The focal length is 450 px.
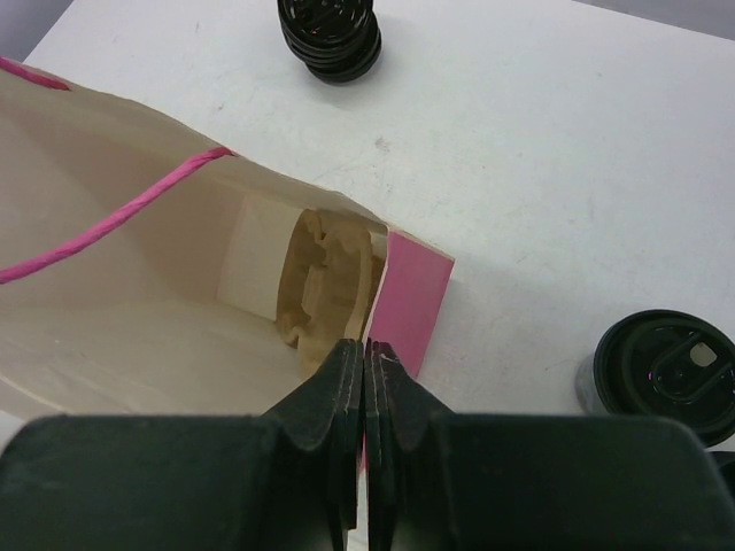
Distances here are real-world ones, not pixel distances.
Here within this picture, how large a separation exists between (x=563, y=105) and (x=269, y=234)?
1.086 feet

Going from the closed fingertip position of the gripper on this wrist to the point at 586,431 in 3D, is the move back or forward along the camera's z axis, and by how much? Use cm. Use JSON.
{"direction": "back", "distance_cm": 11.6}

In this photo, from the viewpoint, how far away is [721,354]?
10.81 inches

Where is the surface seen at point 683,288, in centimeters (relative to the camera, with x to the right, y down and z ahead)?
(28.0, 1.3, 39.3)

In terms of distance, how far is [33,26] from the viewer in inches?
23.36

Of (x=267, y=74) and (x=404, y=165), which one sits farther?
(x=267, y=74)

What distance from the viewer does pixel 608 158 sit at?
0.441 meters

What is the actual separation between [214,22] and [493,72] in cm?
34.6

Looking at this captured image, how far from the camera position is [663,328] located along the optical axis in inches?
11.28

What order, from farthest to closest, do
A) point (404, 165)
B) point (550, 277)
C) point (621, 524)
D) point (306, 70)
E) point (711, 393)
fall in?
1. point (306, 70)
2. point (404, 165)
3. point (550, 277)
4. point (711, 393)
5. point (621, 524)

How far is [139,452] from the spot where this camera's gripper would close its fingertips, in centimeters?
11.9

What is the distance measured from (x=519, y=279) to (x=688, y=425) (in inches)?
6.98

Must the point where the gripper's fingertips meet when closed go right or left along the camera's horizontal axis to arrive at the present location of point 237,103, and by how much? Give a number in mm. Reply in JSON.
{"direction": "left", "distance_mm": 143}

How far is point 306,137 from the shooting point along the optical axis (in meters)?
0.486

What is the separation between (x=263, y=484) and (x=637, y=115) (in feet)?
1.766

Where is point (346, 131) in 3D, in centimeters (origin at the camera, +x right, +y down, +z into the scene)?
(-2.0, -15.2, 48.3)

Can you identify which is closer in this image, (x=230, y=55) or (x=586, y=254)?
(x=586, y=254)

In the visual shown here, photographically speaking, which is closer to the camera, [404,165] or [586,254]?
[586,254]

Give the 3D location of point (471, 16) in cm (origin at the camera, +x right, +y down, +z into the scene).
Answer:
(12.2, -29.6, 51.6)

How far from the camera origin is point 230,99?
514 millimetres

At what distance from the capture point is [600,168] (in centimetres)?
43.9

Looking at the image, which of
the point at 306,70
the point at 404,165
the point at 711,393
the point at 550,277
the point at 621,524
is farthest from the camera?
the point at 306,70

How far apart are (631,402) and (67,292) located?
0.340 metres

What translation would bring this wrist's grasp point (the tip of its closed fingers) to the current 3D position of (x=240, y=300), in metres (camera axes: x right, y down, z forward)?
(-0.103, 0.004, 0.235)

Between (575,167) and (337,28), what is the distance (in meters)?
0.268

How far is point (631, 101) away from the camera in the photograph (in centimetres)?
45.9

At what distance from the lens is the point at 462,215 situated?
43.8cm
